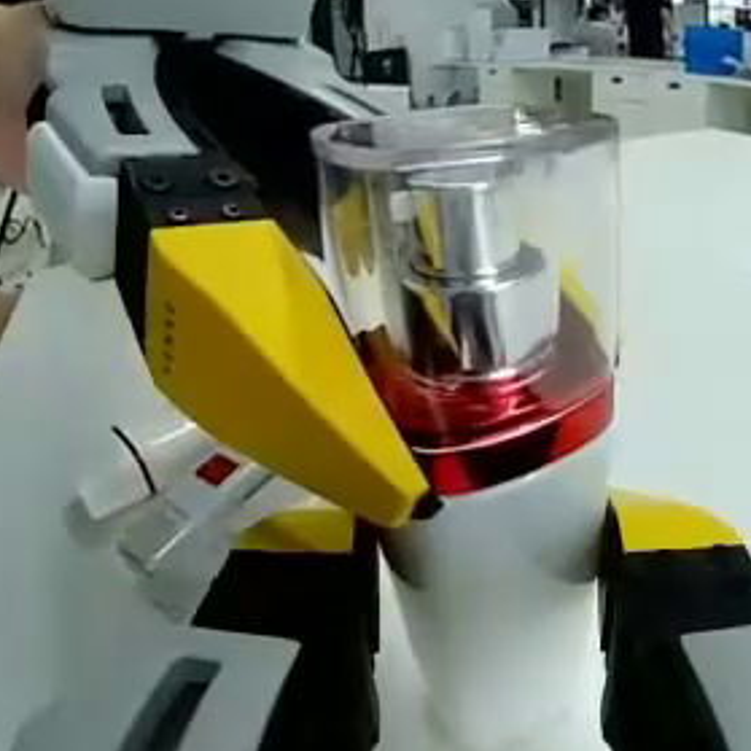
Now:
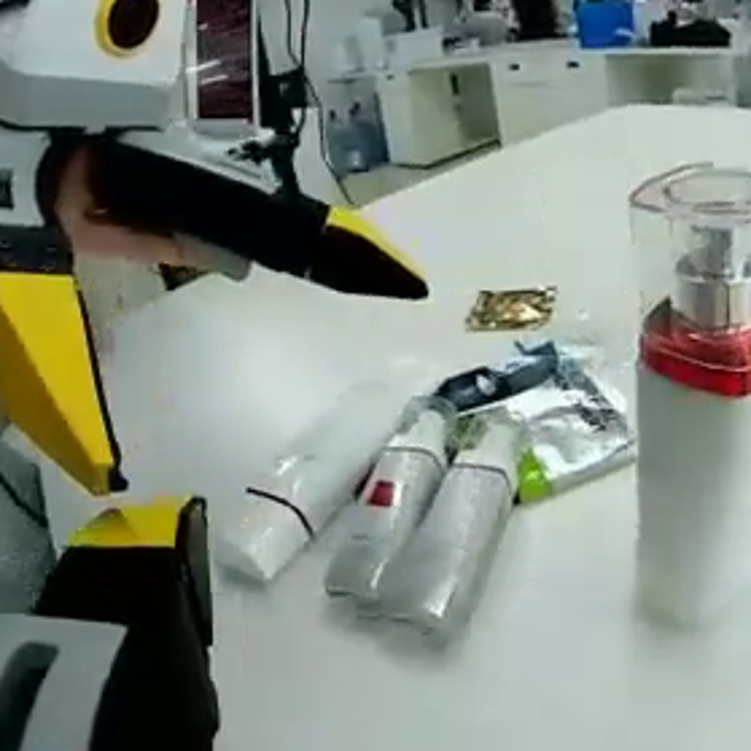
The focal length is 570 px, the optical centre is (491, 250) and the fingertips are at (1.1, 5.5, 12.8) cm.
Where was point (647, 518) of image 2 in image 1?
[415, 606]
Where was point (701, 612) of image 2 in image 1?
[497, 737]
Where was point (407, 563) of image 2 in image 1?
[199, 550]
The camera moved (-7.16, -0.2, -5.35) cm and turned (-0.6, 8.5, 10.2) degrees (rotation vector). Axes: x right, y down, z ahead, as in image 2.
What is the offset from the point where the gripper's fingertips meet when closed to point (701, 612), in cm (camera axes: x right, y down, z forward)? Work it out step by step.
Match in image 1: (497, 737)
Lens distortion: too large to triangulate
Estimated depth ≈ 17.4 cm
Right of the camera ≈ 8.0 cm
Down from the camera ≈ 13.8 cm
From the fingertips = (right, down, depth) − fingertips = (8.0, 13.8, 17.4) − (1.1, 5.5, 12.8) = (6.9, 8.3, 4.6) cm
Would the fingertips close on that exact spot? no
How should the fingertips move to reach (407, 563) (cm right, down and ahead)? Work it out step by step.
Match in image 1: (199, 550)
Lens distortion: too large to triangulate
Estimated depth ≈ 19.9 cm
Right of the camera ≈ -3.3 cm
Down from the camera ≈ 12.4 cm
From the fingertips = (right, down, depth) − fingertips = (-3.3, 12.4, 19.9) − (1.1, 5.5, 12.8) = (-4.4, 6.9, 7.1) cm
Would the fingertips close on that exact spot? no
